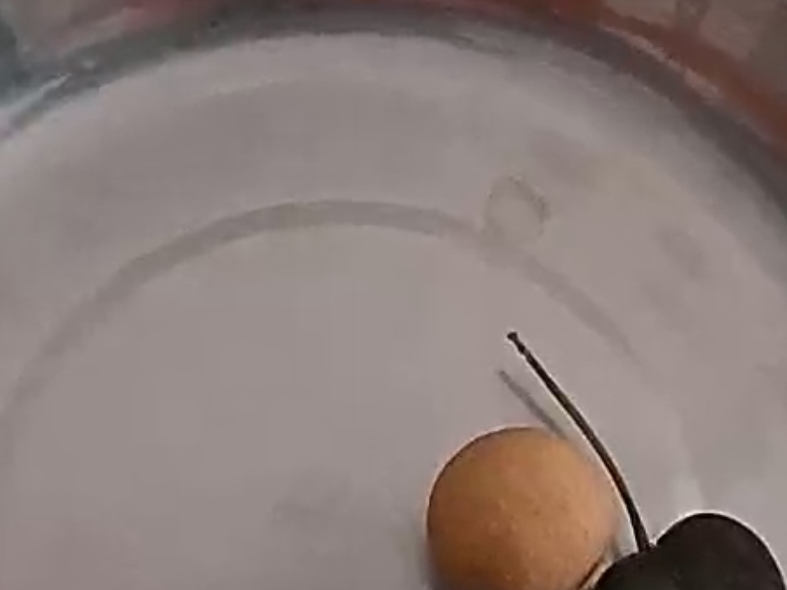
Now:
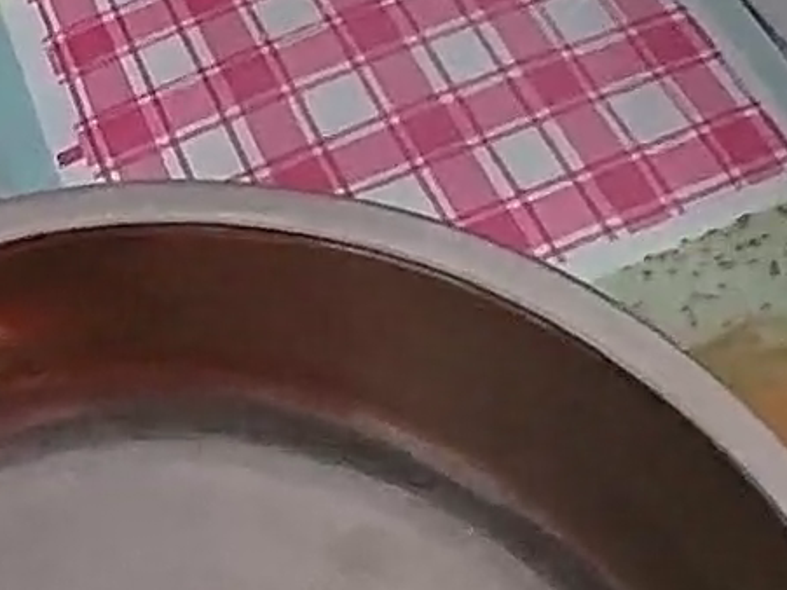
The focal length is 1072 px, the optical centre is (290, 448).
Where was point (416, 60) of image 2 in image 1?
out of view
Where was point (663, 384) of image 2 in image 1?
out of view
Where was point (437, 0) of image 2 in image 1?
out of view
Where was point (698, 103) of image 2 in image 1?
out of view
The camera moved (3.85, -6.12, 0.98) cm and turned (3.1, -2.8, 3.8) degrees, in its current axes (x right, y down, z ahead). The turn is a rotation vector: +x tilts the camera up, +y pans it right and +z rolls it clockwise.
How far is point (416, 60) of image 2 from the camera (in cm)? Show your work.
In image 1: out of view, so can't triangulate
Estimated depth ~ 19.9 cm
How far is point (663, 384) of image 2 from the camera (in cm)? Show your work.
In image 1: out of view, so can't triangulate
Estimated depth ~ 13.5 cm
